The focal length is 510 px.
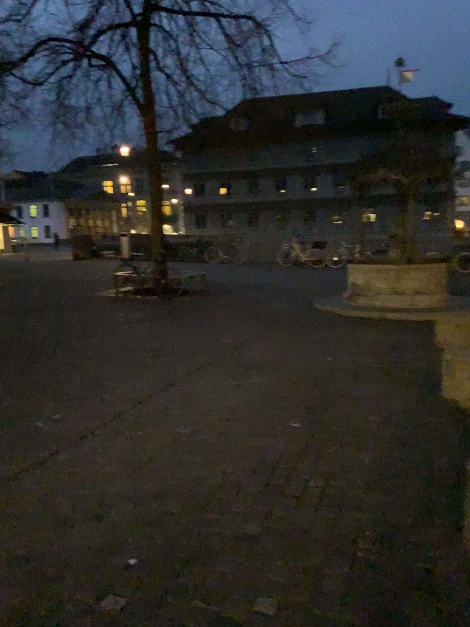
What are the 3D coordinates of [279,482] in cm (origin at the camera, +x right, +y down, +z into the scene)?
(24, 95, 277)

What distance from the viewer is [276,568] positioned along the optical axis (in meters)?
2.05

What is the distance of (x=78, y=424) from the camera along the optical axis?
3.61 meters

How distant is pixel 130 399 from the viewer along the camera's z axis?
417 cm

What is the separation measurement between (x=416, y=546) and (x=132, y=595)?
1.19 meters

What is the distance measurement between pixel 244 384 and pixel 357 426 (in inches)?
50.8

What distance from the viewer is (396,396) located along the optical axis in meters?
4.22

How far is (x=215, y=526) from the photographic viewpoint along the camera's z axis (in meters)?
2.34

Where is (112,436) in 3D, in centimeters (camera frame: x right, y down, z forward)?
(-80, 86, 340)

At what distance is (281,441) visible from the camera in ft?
11.0

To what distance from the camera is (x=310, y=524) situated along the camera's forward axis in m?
2.36

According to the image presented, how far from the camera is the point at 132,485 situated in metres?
2.73

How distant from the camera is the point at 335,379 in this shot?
15.5 feet

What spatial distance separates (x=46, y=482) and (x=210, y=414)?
4.58 ft

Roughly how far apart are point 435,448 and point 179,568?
1.90 meters

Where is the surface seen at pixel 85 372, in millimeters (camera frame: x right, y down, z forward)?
(-1417, 627, 4902)

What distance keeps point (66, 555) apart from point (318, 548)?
1051mm
